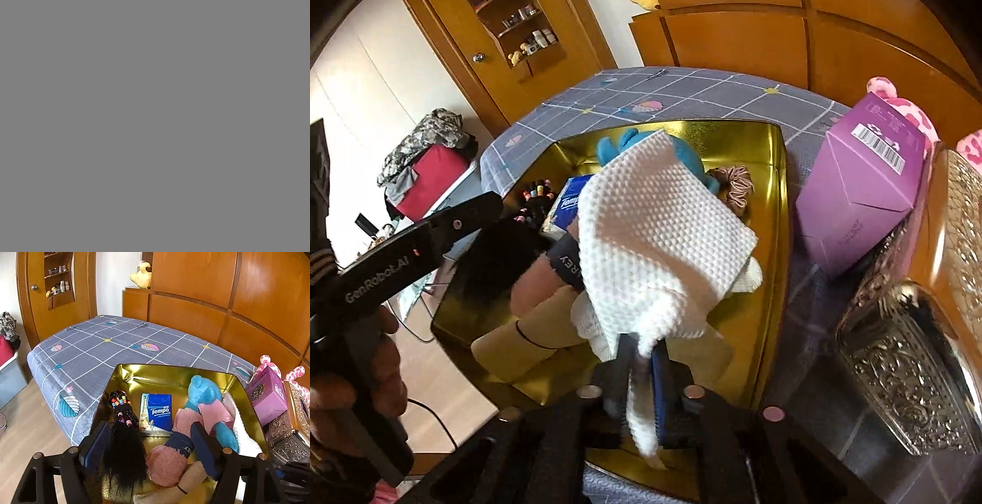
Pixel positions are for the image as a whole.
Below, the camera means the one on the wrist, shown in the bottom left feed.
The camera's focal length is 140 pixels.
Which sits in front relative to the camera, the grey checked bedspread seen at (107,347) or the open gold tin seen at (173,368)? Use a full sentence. Between the grey checked bedspread seen at (107,347) and the open gold tin seen at (173,368), the one that comes first in depth is the open gold tin.
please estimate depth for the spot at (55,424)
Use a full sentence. The distance from the camera to the spot at (55,424) is 67.6 centimetres.
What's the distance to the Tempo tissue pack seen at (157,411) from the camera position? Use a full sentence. The depth of the Tempo tissue pack seen at (157,411) is 21.4 centimetres.
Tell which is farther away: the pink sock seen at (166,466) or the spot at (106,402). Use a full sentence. When the pink sock seen at (166,466) and the spot at (106,402) are compared by camera distance, the farther is the spot at (106,402).
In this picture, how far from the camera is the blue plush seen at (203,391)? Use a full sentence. From the viewpoint of this photo, the blue plush seen at (203,391) is 20.2 centimetres away.
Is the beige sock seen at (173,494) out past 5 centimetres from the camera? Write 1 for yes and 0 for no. 1
